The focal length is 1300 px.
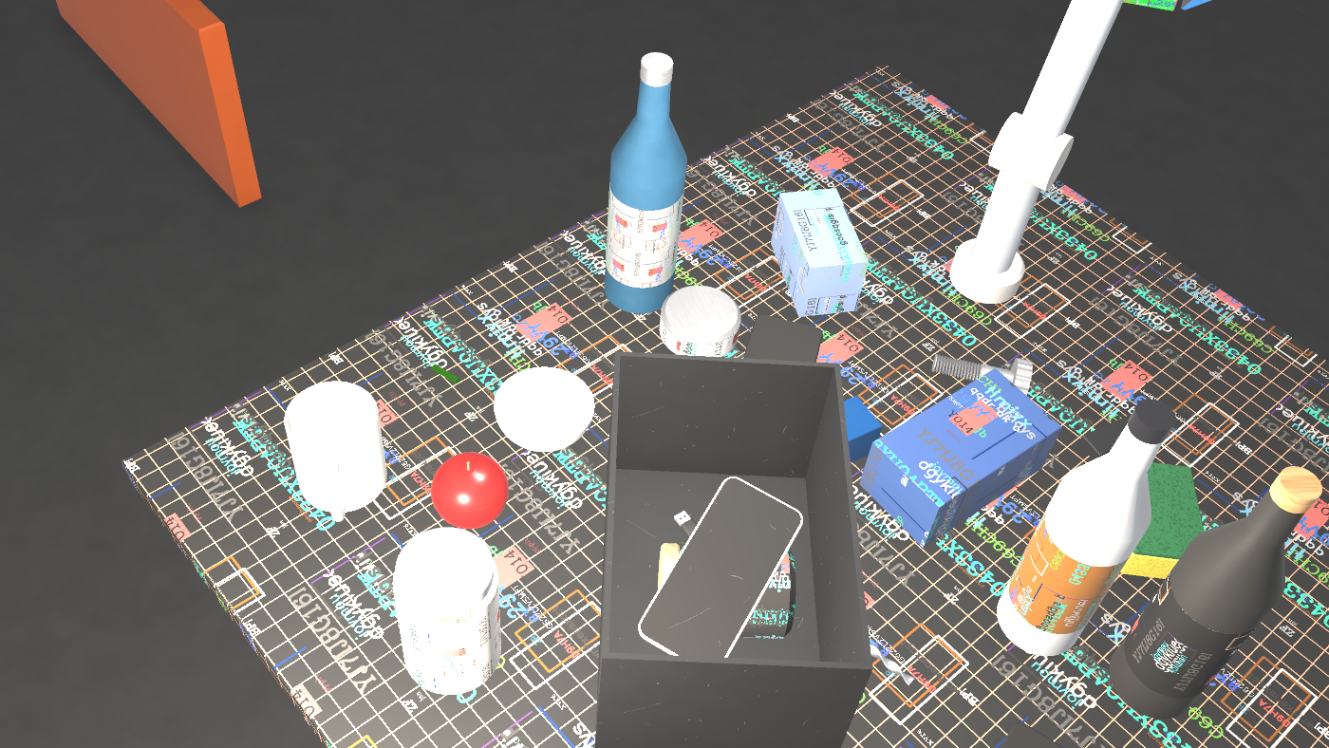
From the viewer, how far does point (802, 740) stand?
104.9 cm

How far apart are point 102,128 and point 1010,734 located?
2.09 meters

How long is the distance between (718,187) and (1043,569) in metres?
0.65

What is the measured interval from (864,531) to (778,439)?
12.2cm

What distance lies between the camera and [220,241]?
2.31 m

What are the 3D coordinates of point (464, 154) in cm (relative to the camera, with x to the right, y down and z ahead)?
(-38.7, -42.5, 250.8)

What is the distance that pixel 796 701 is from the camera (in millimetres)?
997

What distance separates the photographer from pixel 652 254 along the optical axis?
1.34 metres

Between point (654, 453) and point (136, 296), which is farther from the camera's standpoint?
point (136, 296)

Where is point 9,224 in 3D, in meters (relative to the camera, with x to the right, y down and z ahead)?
(-1.161, -0.265, 2.295)

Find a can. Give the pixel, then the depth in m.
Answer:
(700, 322), 1.358 m

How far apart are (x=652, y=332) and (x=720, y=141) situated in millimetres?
1276

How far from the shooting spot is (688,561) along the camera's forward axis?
3.594 feet

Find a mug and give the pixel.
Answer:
(332, 428)

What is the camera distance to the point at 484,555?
102.8 centimetres

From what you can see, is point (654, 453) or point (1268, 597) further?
point (654, 453)

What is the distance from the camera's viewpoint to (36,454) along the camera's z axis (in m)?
1.98

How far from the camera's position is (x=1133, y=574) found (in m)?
1.23

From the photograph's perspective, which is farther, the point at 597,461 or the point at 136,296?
the point at 136,296
